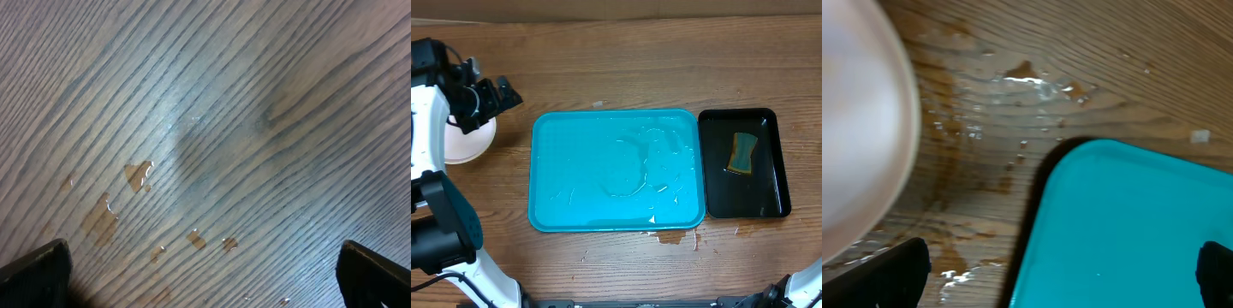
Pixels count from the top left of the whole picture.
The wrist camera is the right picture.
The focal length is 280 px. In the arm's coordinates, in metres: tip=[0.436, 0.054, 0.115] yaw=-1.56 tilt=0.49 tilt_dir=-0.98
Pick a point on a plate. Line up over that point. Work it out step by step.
Plate: at (839, 128)
Where the gripper would land: (995, 170)
Offset right in the image ≈ -0.089 m
Offset up in the image ≈ 0.034 m
Image right, in the arm's axes = (cos(yaw), sin(yaw)) = (cos(-1.56), sin(-1.56)) = (0.011, -1.000)
Image up, in the arm's axes = (-sin(yaw), cos(yaw)) = (1.000, 0.011)
Move = offset right * image right + offset up * image up = -0.089 * (0.011, -1.000) + 0.034 * (1.000, 0.011) = (0.033, 0.089) m
Goal = tip + move = (0.436, 0.054) + (0.033, 0.089) = (0.469, 0.143) m
Length of the move = sqrt(0.033^2 + 0.089^2) = 0.095 m
Lined up to begin with (within 0.02 m)? 0.095 >= 0.02, so no
